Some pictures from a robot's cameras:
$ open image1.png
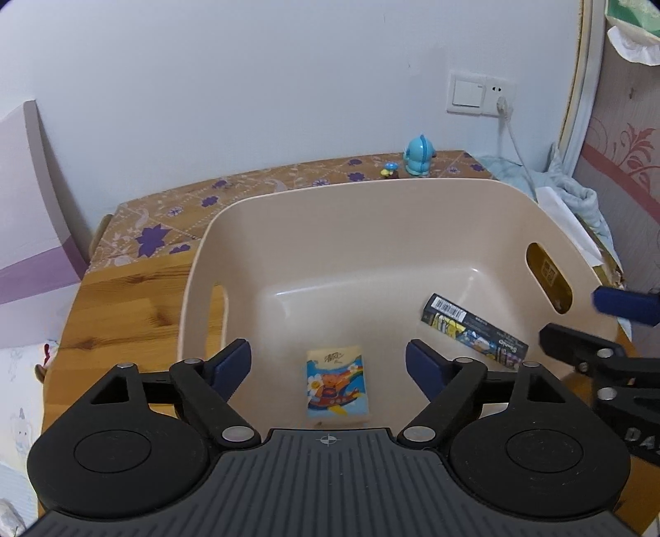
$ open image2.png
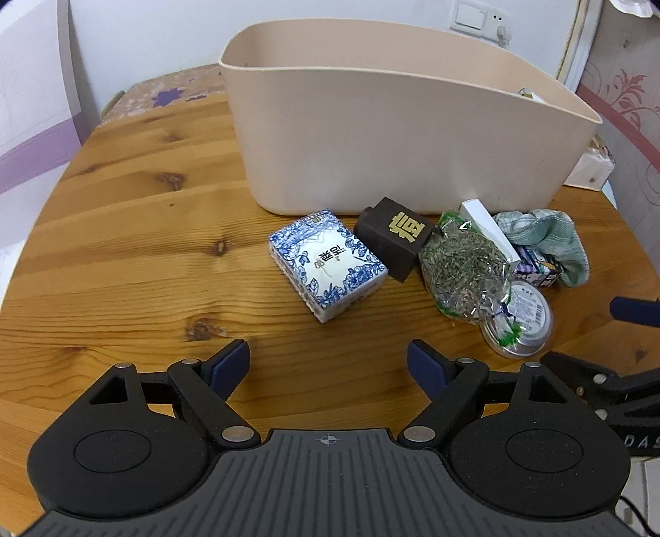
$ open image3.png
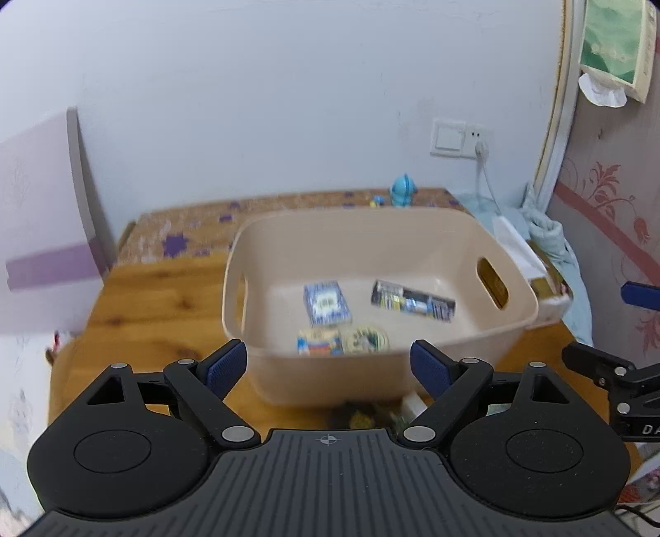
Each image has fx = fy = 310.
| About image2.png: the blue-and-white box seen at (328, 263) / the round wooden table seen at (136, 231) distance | 16.6 cm |
